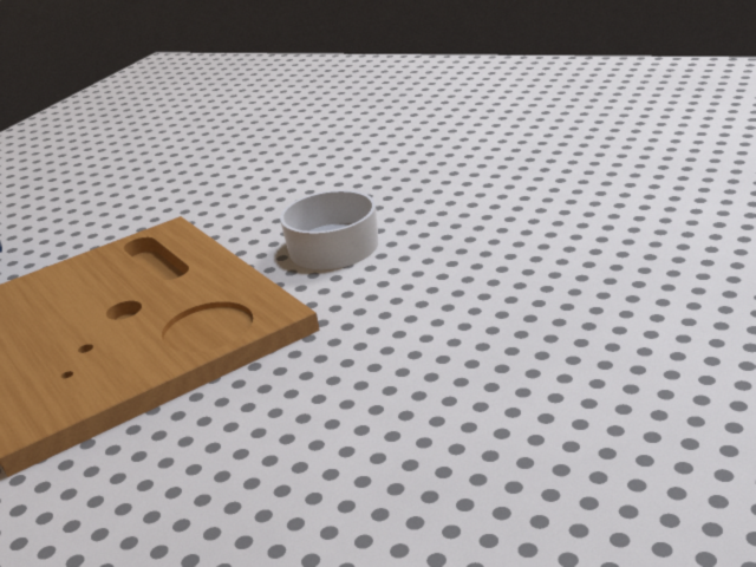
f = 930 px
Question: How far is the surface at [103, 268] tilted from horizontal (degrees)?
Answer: 0

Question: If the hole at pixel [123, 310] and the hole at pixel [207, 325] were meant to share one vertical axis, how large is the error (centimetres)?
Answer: 5

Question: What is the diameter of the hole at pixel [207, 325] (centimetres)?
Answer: 4

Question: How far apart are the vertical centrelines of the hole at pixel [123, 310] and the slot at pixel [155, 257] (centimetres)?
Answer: 6

